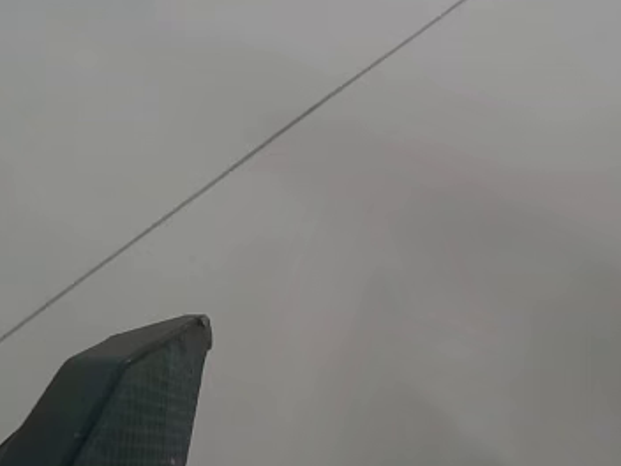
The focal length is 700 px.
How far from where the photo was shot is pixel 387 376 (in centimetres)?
15.1

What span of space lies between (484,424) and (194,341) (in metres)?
0.069

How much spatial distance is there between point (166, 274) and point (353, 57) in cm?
10.1

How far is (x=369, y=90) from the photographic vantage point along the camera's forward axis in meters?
0.228

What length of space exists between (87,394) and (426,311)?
0.103 meters

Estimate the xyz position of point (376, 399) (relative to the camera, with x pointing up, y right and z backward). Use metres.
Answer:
(-0.036, 0.014, -0.147)

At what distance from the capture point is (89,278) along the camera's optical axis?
202 millimetres

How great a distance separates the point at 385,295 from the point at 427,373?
2.5 cm

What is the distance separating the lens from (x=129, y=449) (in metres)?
0.072

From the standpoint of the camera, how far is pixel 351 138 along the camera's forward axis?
0.215 m

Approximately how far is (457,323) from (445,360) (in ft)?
0.034

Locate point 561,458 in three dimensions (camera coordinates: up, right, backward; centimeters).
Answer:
(-4.3, 4.8, -12.7)

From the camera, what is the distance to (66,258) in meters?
0.210

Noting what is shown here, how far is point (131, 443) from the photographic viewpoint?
7.3 centimetres

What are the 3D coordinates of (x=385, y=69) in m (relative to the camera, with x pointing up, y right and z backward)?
(0.054, 0.025, -0.234)

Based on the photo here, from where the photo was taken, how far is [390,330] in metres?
0.160

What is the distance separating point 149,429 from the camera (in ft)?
0.256
